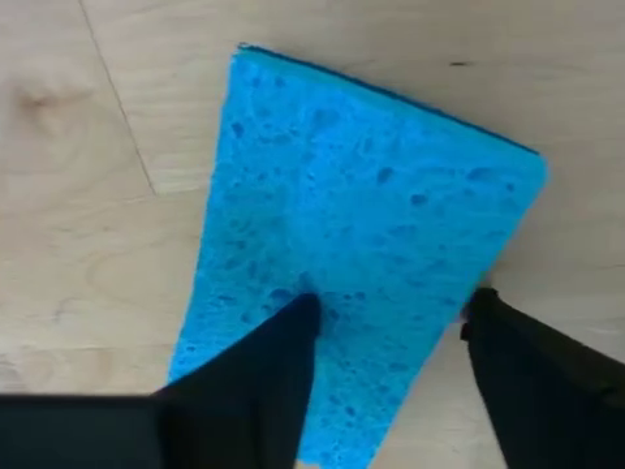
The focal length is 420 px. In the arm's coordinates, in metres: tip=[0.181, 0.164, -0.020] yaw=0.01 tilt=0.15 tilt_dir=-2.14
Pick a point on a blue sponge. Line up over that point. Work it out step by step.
Blue sponge: at (373, 196)
Spot straight below the gripper: (387, 308)
Offset right in the image ≈ -0.005 m
Offset up in the image ≈ 0.034 m
Image right, in the arm's axes = (cos(yaw), sin(yaw)) = (cos(0.01), sin(0.01)) = (1.000, 0.010)
Image up, in the arm's axes = (-sin(yaw), cos(yaw)) = (-0.010, 1.000)
Move = offset right * image right + offset up * image up = -0.005 * (1.000, 0.010) + 0.034 * (-0.010, 1.000) = (-0.005, 0.034) m
Goal = tip + move = (0.181, 0.164) + (-0.005, 0.034) = (0.176, 0.198) m
Distance to move = sqrt((-0.005)^2 + 0.034^2) = 0.034 m
Lined up before the move (within 0.02 m)? 0.034 >= 0.02, so no
